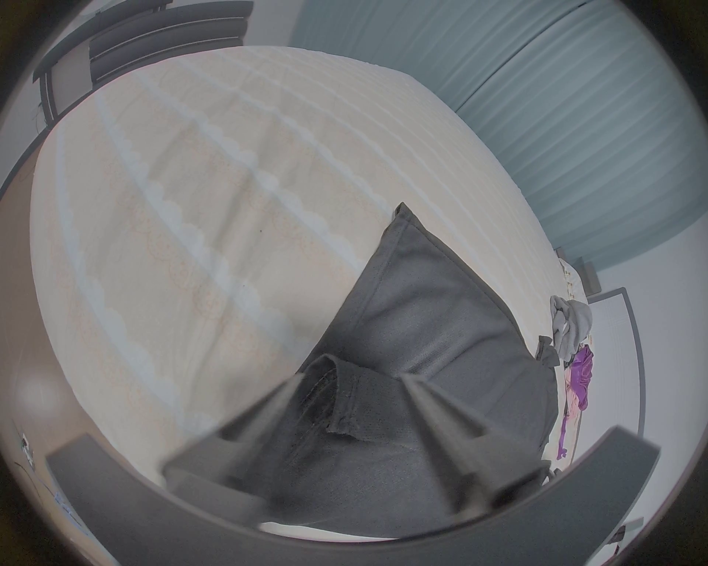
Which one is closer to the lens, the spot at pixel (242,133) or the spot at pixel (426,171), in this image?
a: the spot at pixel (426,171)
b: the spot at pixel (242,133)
b: the spot at pixel (242,133)
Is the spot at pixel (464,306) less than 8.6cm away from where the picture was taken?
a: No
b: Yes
a: No
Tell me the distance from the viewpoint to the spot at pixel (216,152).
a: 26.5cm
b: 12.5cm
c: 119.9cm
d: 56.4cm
b: 12.5cm
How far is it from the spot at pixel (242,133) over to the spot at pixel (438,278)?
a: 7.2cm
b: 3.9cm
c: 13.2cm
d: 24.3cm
d: 24.3cm
